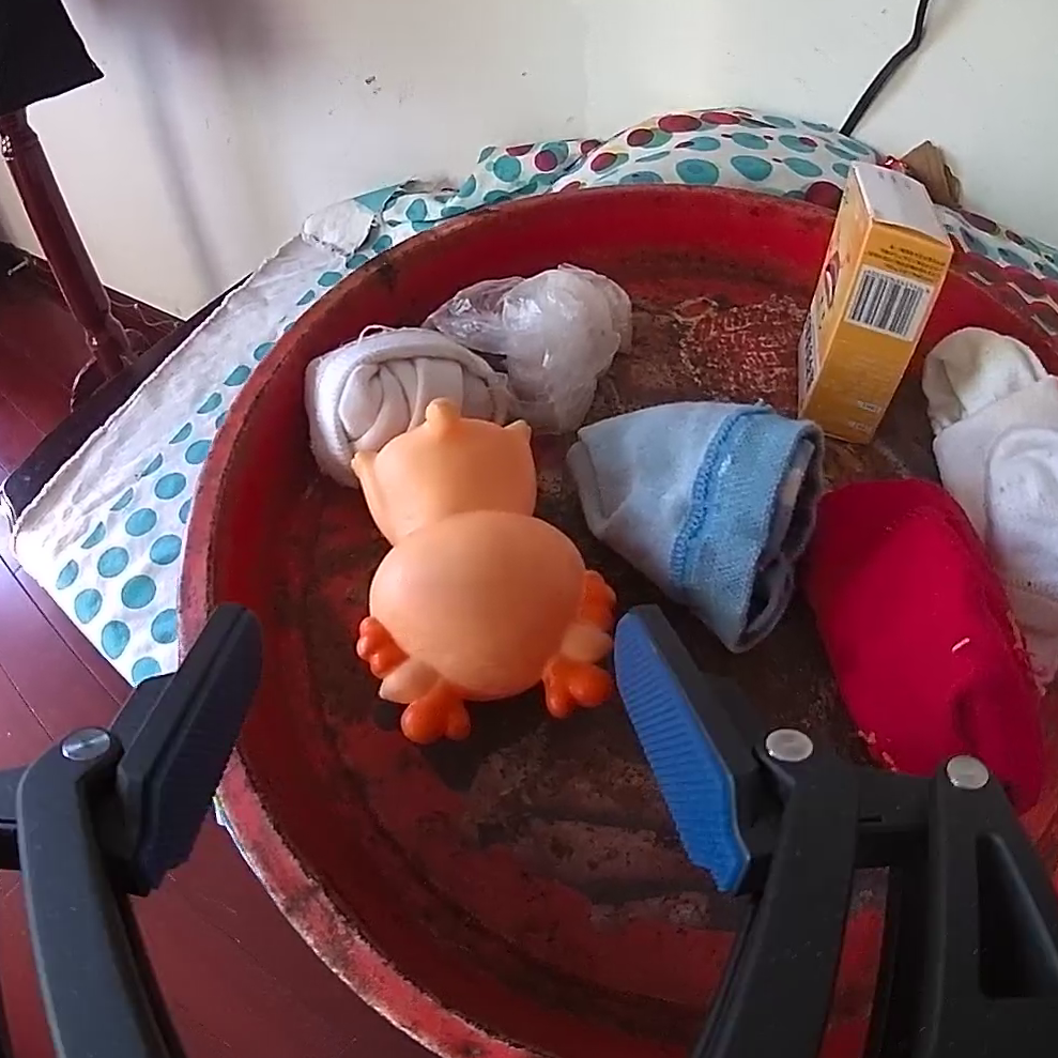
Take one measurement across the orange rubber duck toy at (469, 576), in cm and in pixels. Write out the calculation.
Physical span ≈ 5.1 cm
Edges: (359, 633), (558, 531)
Span in pixels = √((558 − 359)² + (633 − 531)²) = 224 px
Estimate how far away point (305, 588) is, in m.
0.189
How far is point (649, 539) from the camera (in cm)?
15.3
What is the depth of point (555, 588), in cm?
14.1
